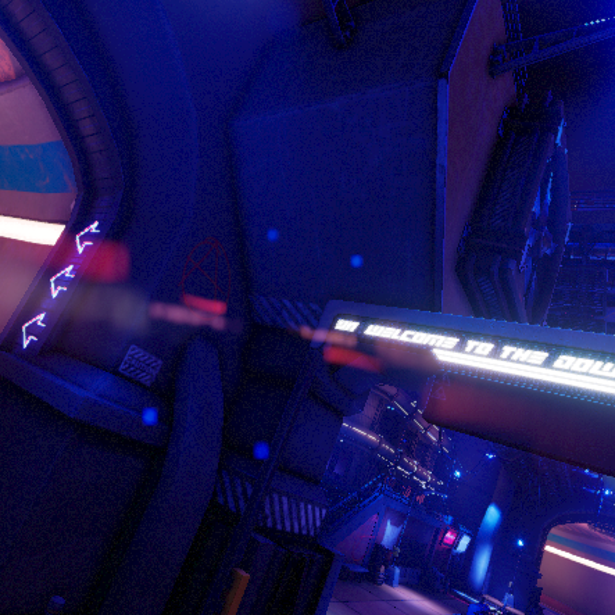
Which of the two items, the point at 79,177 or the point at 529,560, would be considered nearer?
the point at 79,177

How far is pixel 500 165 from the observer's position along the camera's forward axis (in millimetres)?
9223

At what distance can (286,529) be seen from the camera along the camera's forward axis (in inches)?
398

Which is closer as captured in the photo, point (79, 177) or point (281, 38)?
point (281, 38)

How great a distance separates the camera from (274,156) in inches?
386

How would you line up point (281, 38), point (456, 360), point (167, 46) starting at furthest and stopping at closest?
point (281, 38)
point (167, 46)
point (456, 360)

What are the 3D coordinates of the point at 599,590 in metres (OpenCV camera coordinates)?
(40.14, 39.56, 63.98)

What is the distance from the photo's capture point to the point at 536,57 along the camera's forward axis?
8.45 meters

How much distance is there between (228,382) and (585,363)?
7833 millimetres

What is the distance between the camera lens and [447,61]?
24.5 feet

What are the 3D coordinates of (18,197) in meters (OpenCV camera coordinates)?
(-10.38, -3.91, 15.21)

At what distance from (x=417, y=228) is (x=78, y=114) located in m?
9.36

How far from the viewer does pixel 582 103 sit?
7104 cm

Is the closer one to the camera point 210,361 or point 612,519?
point 210,361

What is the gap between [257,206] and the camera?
10485 mm

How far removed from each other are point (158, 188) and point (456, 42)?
6.78 metres

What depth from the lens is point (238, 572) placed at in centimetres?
666

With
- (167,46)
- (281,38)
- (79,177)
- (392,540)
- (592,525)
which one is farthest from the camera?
(592,525)

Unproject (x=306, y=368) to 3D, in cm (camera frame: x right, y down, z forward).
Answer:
(-6, 110, 786)

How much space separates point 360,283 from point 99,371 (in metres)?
5.65

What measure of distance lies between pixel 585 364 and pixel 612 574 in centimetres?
7811

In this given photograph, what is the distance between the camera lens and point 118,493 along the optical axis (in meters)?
8.50

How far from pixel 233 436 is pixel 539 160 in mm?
8885
